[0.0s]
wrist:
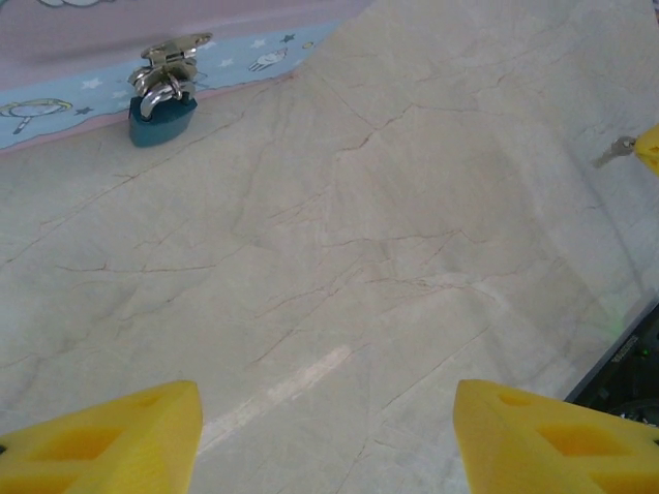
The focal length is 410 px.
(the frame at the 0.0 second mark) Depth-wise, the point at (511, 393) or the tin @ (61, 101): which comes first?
The point at (511, 393).
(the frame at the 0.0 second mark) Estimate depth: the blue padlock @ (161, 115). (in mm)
152 mm.
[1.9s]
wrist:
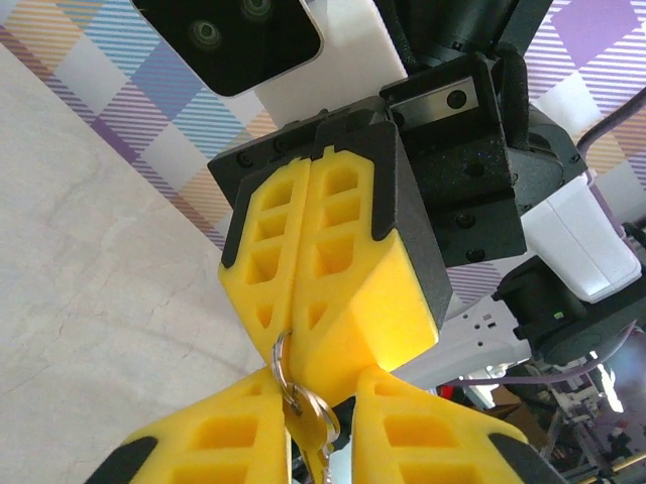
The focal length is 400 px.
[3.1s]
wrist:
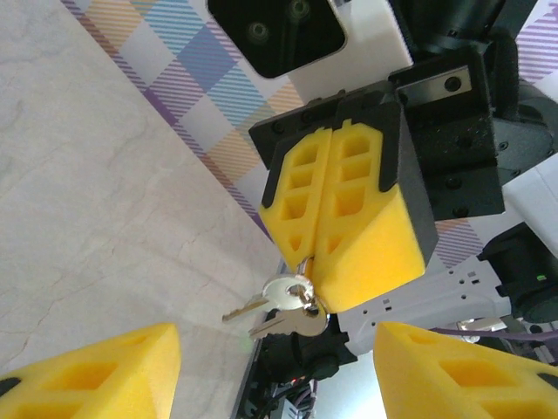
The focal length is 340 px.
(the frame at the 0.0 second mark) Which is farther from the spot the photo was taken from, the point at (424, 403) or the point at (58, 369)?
The point at (424, 403).
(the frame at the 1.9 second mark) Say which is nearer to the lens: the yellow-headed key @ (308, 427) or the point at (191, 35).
The yellow-headed key @ (308, 427).
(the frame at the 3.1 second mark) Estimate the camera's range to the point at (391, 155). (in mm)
106 mm.
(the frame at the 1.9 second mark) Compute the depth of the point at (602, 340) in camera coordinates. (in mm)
361 mm.
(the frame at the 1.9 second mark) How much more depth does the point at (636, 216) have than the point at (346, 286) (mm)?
588 mm.
